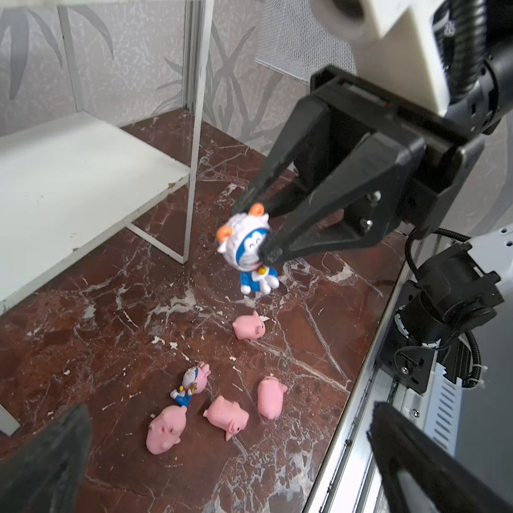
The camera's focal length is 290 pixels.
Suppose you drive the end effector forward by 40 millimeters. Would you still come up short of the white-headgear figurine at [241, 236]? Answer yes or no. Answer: yes
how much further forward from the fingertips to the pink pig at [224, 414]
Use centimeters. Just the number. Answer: 15.1
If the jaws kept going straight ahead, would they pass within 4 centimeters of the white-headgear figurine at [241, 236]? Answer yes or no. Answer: yes
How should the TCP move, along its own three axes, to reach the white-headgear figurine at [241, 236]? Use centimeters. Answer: right 0.8, then up 2.7, then forward 8.0
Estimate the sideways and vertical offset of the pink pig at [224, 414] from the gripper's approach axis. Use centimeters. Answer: left 0.4, then down 20.3
